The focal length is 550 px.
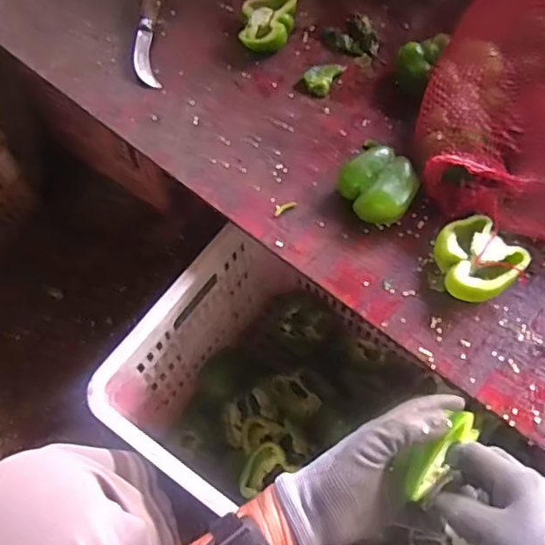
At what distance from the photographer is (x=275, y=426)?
0.73 metres

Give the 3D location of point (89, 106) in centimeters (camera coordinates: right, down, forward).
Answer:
(-22.1, -20.0, 67.4)

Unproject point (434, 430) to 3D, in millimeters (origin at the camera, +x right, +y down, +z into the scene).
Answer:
(108, 105, 357)

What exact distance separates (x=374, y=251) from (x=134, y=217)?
0.63m

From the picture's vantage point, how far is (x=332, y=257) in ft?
1.83

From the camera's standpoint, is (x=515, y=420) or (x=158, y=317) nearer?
(x=515, y=420)

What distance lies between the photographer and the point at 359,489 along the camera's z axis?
0.36m

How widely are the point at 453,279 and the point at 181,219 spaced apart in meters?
0.58

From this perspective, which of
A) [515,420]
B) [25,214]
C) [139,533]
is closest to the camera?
[139,533]

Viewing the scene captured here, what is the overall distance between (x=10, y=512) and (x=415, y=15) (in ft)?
2.46

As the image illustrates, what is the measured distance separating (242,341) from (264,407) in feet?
0.40

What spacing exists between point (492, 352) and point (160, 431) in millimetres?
468

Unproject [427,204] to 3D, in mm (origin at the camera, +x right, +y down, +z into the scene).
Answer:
(168, -73, 596)

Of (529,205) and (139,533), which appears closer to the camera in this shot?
(139,533)

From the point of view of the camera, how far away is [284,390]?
2.464 ft

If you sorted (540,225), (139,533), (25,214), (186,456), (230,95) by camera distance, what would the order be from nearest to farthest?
(139,533), (540,225), (230,95), (186,456), (25,214)

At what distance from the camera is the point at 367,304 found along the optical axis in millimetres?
534

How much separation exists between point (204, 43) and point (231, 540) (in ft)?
2.02

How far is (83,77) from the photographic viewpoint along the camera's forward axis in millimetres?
699

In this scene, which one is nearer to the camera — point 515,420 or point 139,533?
point 139,533

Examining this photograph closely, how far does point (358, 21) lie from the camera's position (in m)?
0.74

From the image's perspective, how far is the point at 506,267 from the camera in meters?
0.52

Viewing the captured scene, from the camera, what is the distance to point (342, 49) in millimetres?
723
